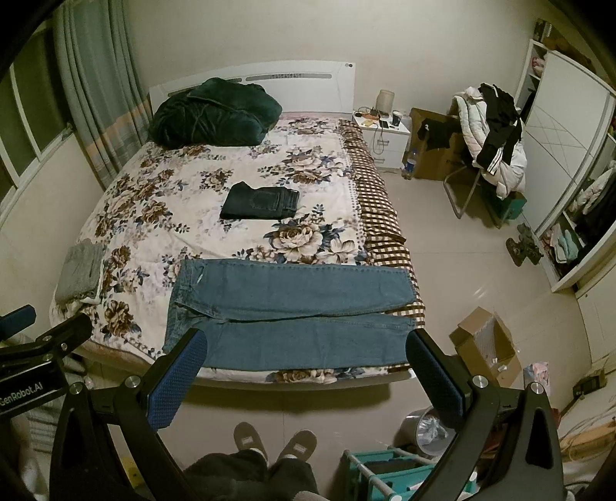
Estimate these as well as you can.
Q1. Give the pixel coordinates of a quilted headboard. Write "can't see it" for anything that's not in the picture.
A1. can't see it

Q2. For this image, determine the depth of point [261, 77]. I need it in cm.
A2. 143 centimeters

